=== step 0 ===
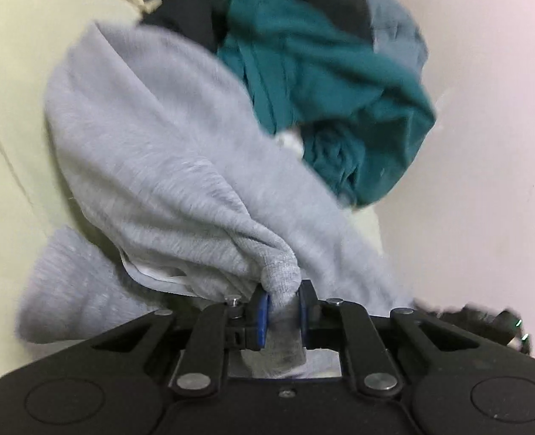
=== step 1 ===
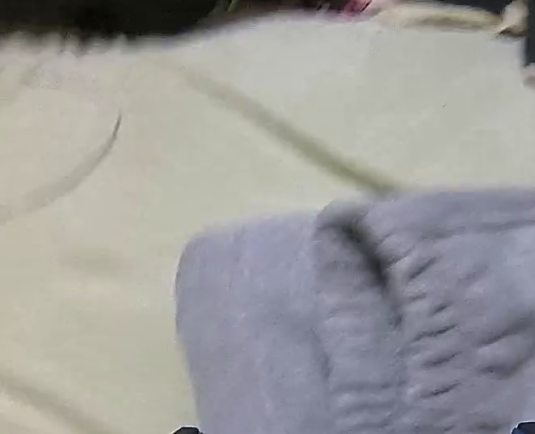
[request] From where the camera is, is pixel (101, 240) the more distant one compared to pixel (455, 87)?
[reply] No.
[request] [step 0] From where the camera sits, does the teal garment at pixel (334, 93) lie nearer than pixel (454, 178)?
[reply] Yes.
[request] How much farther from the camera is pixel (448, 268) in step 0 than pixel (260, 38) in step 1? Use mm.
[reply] 267mm.
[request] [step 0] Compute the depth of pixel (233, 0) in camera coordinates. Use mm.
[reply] 372mm.
